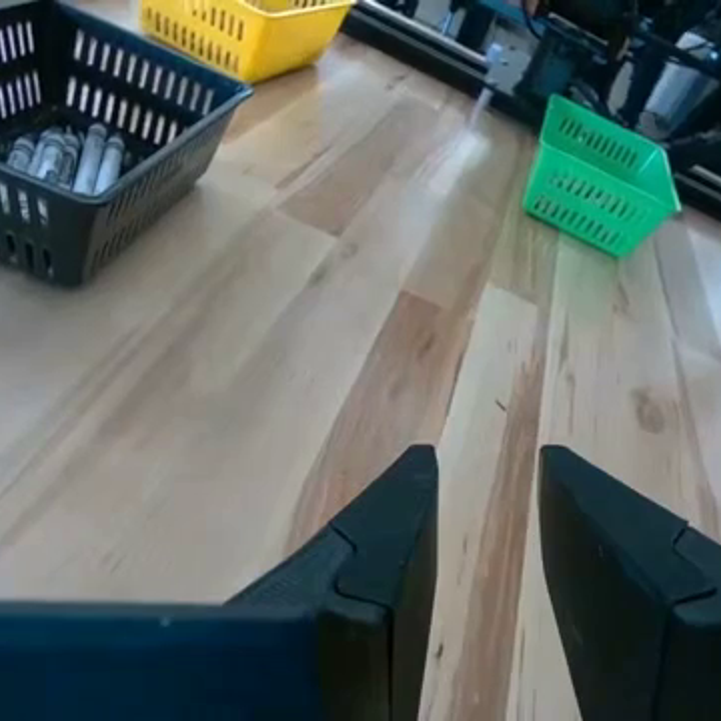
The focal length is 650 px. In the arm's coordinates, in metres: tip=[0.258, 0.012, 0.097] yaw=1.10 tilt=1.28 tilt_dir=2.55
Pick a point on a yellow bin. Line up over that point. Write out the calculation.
Yellow bin: pixel (255, 39)
Spot straight below the gripper: below the picture
Gap right in the picture ~ -0.120 m
Gap up in the picture ~ 0.402 m
Picture right, in the arm's axes = (cos(yaw), sin(yaw)) = (cos(1.10), sin(1.10)) = (0.454, 0.891)
Picture up, in the arm's axes = (-sin(yaw), cos(yaw)) = (-0.891, 0.454)
Move = gap right * picture right + gap up * picture up = -0.120 * (0.454, 0.891) + 0.402 * (-0.891, 0.454) = (-0.413, 0.076) m
New position = tip + move = (0.258, 0.012) + (-0.413, 0.076) = (-0.155, 0.088) m
Length of the move = sqrt((-0.413)**2 + 0.076**2) = 0.420 m
Lined up to begin with (within 0.02 m)? 0.420 >= 0.02, so no
